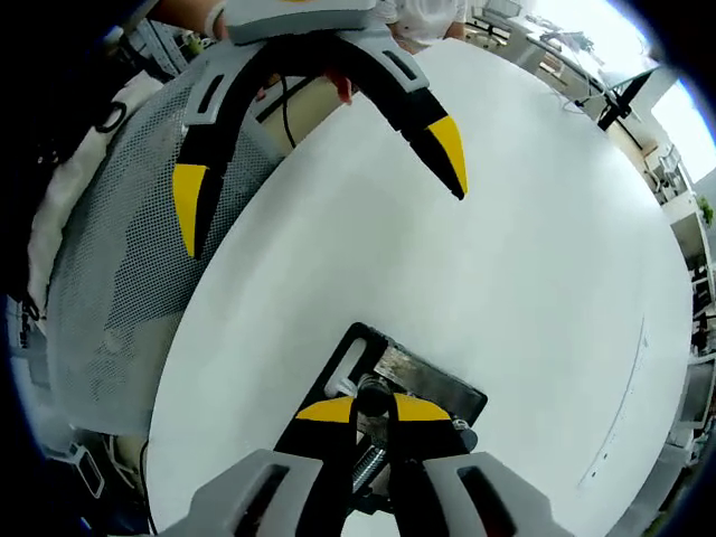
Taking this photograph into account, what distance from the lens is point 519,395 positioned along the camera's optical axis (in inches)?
6.96

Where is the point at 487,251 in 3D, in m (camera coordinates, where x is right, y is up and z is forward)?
(0.112, 0.031, 0.203)

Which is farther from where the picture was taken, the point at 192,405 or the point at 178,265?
the point at 178,265

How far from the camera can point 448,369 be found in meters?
0.18

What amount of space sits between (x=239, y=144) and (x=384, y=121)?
0.17 m

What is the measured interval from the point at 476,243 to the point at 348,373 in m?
0.16

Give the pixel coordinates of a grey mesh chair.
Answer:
(124, 247)

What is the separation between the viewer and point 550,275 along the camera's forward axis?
0.649 ft

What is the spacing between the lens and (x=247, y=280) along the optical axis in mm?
200

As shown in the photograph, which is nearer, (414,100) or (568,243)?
(414,100)

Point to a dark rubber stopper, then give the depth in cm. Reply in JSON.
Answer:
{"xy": [371, 394], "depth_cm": 11.9}

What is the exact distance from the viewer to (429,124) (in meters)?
0.10

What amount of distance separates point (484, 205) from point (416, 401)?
201mm

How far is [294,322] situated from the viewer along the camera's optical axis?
19.3 centimetres

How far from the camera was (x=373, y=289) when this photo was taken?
197mm

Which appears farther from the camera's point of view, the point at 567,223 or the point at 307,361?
the point at 567,223

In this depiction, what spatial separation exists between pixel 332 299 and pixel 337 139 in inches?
7.01

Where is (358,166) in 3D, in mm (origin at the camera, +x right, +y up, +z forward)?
(-9, 121, 221)

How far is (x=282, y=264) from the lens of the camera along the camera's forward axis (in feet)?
0.66
